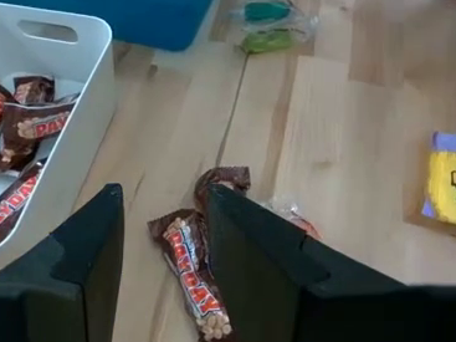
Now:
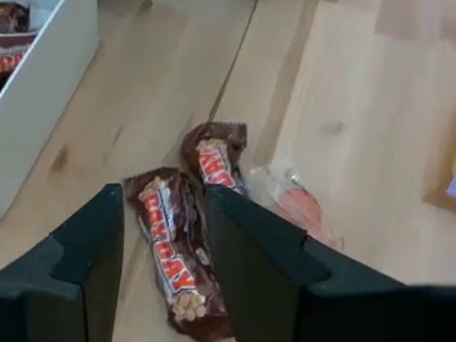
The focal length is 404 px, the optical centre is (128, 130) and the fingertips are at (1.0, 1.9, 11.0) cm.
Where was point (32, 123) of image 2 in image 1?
[69, 180]
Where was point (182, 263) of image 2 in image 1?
[206, 289]
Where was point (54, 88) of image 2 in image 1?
[84, 148]
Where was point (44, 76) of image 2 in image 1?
[78, 139]
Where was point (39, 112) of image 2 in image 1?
[74, 170]
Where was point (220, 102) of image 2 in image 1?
[224, 150]
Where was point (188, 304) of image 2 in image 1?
[215, 324]
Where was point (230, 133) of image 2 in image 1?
[235, 176]
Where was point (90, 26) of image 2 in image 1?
[110, 93]
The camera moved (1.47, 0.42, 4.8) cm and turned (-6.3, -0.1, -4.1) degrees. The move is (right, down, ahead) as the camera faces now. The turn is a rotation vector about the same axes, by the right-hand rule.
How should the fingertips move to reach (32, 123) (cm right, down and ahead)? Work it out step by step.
Same point in image 1: (69, 180)
Lens distortion: small
Corrected for the turn = (69, 180) rotated by (6.3, 0.1, 4.1) degrees = (68, 131)
Parallax in x = 68 - 32 = 36 px
Pixels from centre = 68 - 128 = -60 px
Depth = (focal length * move right - pixels from centre * move ahead) / parallax = (404 * 1.47 - (-60) * 4.8) / 36 = (593.88 - (-288)) / 36 = 881.88 / 36 = 24.5 cm
Right of the camera = (x - centre x) * depth / focal length = (32 - 128) * 24.5 / 404 = -5.8 cm
Down from the camera = (y - centre y) * depth / focal length = (123 - 130) * 24.5 / 404 = -0.4 cm
Offset = (right, down, depth) - fingertips = (-5.8, -0.4, 24.5) - (1.0, 1.9, 11.0) = (-6.8, -2.3, 13.5) cm
Is that point where the fingertips would close? no
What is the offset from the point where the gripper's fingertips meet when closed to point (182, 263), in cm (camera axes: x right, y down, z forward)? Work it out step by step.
Same point in image 1: (206, 289)
Lens distortion: small
Corrected for the turn = (206, 289) rotated by (6.3, 0.1, 4.1) degrees = (194, 245)
Parallax in y = 245 - 263 = -18 px
Pixels from centre = 245 - 130 = 115 px
Depth = (focal length * move down - pixels from centre * move ahead) / parallax = (404 * 0.42 - 115 * 4.8) / (-18) = (169.68 - 552) / (-18) = -382.32 / (-18) = 21.2 cm
Right of the camera = (x - centre x) * depth / focal length = (182 - 128) * 21.2 / 404 = 2.8 cm
Down from the camera = (y - centre y) * depth / focal length = (263 - 130) * 21.2 / 404 = 7.0 cm
Offset = (right, down, depth) - fingertips = (2.8, 7.0, 21.2) - (1.0, 1.9, 11.0) = (1.8, 5.1, 10.2) cm
Is that point where the fingertips would close? no
